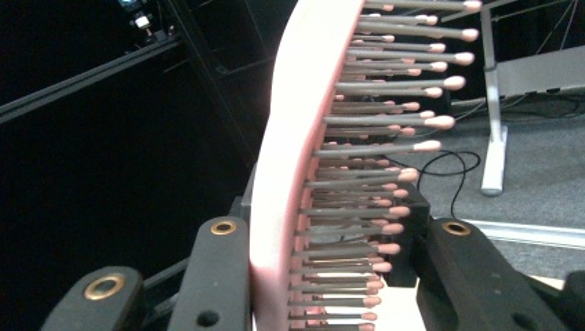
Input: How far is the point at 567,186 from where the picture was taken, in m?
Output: 1.056 meters
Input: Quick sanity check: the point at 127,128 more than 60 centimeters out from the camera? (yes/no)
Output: yes
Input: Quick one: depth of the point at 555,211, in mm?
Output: 996 millimeters
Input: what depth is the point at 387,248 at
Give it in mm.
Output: 73 millimeters
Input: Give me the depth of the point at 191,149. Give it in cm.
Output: 125.7 centimeters
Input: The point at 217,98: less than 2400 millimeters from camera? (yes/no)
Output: yes
